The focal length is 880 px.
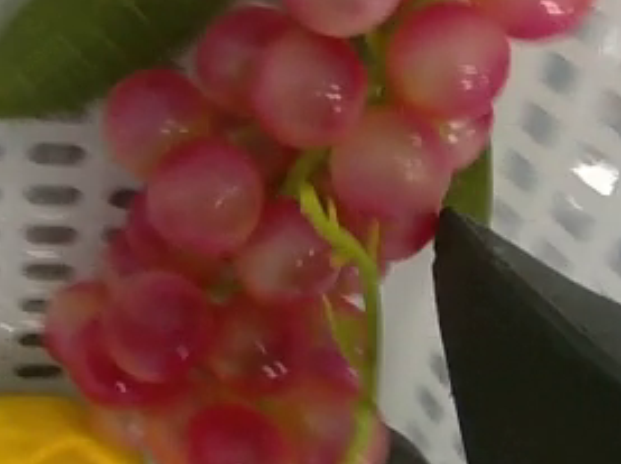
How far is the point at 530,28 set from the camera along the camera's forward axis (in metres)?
0.13

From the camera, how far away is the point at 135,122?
0.456 ft

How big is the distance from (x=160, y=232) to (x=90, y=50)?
0.03 meters

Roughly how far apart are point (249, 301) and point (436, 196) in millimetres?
34

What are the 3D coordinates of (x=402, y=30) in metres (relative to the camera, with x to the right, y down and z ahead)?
(0.013, -0.030, 0.128)

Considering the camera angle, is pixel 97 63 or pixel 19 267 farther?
pixel 19 267

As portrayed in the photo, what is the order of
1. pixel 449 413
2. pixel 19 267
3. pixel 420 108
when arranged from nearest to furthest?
pixel 420 108
pixel 19 267
pixel 449 413

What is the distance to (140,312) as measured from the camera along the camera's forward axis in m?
0.14

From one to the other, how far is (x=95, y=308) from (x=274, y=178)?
45 mm

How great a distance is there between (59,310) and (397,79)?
7.9cm

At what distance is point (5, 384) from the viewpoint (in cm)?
19.3

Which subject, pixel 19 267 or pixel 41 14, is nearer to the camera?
pixel 41 14

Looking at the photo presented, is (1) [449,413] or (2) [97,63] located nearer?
(2) [97,63]

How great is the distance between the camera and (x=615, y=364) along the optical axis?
0.297ft

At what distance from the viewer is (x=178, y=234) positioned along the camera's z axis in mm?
135

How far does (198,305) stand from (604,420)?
70mm

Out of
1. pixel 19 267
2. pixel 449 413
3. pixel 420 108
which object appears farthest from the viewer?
pixel 449 413

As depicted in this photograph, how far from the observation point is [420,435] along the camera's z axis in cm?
20.9

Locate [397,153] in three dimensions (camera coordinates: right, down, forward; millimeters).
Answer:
(13, -12, 130)

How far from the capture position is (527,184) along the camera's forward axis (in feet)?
0.56

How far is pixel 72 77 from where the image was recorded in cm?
14.6

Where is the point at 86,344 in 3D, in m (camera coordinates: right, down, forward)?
(-0.040, 0.020, 0.157)

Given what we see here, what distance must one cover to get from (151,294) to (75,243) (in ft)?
0.13
